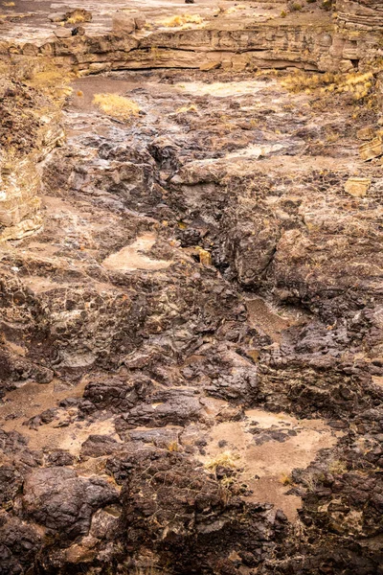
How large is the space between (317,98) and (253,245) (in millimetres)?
10623

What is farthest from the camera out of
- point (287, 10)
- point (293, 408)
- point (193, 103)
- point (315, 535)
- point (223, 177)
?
point (287, 10)

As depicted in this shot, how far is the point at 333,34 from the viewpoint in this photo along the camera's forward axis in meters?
35.7

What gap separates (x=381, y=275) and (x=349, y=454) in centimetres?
712

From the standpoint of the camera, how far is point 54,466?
63.5ft

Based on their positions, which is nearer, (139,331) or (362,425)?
(362,425)

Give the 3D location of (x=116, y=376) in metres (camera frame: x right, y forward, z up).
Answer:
(-2.23, 22.97, -2.62)

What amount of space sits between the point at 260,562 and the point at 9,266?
11.6m

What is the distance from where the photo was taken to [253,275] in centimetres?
2670

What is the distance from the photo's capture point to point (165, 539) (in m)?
17.7

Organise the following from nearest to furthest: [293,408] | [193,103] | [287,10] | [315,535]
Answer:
[315,535] → [293,408] → [193,103] → [287,10]

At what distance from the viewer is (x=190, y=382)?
2323 cm

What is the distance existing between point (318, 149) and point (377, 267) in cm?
733

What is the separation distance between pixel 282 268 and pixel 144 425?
774cm

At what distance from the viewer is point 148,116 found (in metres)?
33.1

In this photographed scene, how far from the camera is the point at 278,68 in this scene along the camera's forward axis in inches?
1484

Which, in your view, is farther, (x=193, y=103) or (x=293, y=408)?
(x=193, y=103)

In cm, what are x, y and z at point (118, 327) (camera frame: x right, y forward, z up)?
(-224, 2372, -122)

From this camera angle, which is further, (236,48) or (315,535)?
(236,48)

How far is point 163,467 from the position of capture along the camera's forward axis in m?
18.6

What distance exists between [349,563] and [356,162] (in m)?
15.7

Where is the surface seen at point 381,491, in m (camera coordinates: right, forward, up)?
(4.40, 17.97, -4.71)

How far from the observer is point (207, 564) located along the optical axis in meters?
18.0
